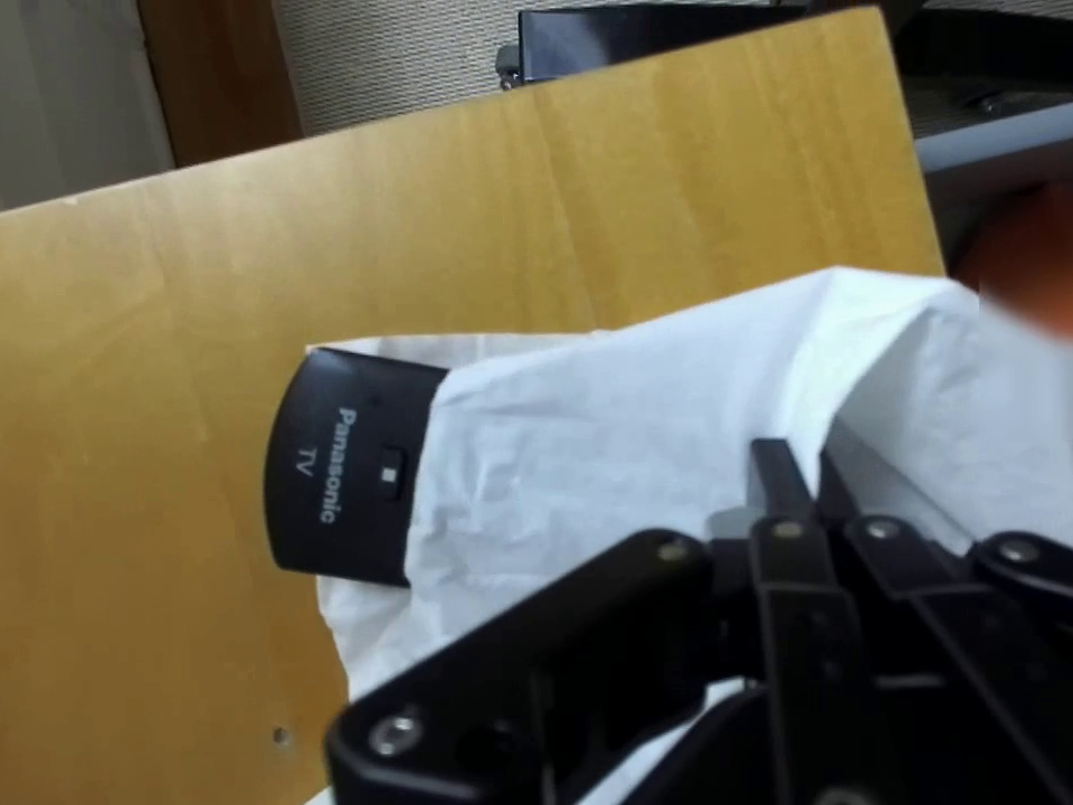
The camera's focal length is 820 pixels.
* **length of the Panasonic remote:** 2 inches.
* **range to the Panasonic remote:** 7 inches.
